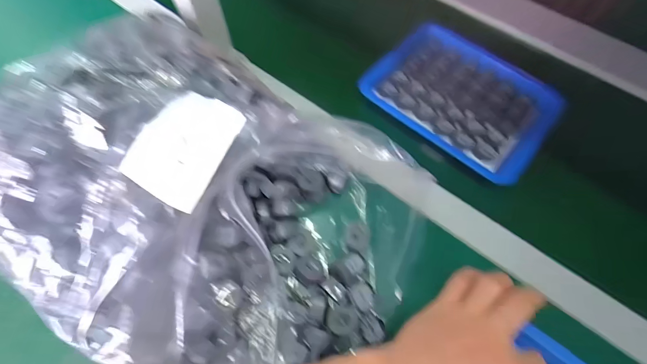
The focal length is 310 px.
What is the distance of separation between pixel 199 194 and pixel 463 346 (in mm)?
223

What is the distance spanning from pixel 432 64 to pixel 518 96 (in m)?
0.125

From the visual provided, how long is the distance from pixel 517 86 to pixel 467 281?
32.3 cm

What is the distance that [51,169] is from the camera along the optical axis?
0.246 meters

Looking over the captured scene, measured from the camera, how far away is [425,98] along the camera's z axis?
402mm

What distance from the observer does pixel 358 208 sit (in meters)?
0.337

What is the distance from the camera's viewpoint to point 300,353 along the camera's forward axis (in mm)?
255

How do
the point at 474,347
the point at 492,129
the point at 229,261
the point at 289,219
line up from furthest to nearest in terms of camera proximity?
the point at 492,129 > the point at 289,219 > the point at 229,261 > the point at 474,347

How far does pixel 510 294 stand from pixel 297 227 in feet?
0.630

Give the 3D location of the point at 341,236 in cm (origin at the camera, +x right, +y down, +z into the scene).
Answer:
(1.8, 5.7, 32.0)

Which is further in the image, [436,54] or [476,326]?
[436,54]

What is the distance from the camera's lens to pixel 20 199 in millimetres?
239

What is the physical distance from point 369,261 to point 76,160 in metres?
0.269

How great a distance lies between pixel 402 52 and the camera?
42.4cm

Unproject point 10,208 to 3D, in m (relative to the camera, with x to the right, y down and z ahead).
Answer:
(-0.242, 0.021, 0.237)

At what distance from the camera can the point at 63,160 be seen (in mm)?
247

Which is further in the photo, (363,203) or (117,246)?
(363,203)

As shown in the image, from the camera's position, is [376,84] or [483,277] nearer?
[483,277]

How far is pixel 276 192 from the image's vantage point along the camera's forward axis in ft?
1.010

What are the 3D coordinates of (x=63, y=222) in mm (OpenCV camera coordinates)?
(-206, 32, 243)

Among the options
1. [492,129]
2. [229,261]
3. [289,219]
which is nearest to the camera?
[229,261]

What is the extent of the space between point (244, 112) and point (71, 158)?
14.7cm

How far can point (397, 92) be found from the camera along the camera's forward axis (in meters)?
0.408
